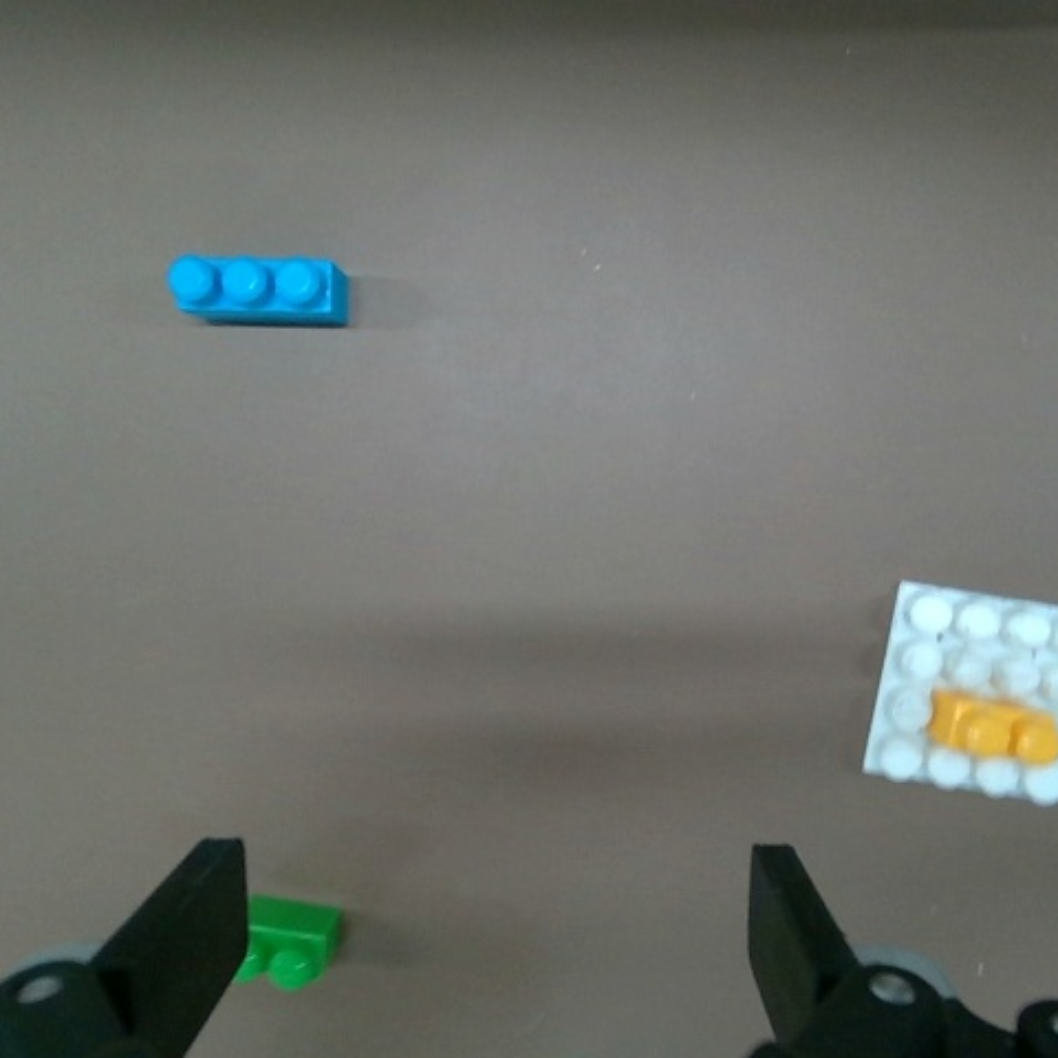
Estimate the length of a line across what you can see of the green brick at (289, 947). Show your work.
True size ~ 5.5 cm
Edges: (283, 988), (298, 901)
Size in the image = sqrt((298 - 283)**2 + (988 - 901)**2) = 88 px
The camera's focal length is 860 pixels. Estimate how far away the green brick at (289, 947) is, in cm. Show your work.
Depth = focal length * true size / size in the image = 860 * 5.5 / 88 = 53.8 cm
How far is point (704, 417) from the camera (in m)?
0.549
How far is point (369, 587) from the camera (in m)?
0.560
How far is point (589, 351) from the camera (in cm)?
54.6
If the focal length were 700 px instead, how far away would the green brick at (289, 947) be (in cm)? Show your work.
Depth = focal length * true size / size in the image = 700 * 5.5 / 88 = 43.8 cm
